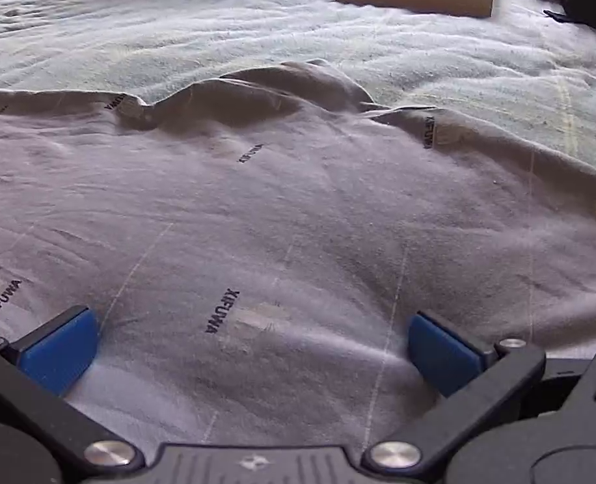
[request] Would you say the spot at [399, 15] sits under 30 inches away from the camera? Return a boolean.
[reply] true
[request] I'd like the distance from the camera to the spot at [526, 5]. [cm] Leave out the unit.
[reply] 50.7
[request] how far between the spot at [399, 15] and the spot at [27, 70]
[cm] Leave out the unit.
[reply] 35.0
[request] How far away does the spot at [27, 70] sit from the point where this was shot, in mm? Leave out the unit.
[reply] 342
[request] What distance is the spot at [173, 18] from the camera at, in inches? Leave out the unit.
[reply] 17.2
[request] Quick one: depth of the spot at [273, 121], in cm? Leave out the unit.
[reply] 23.7
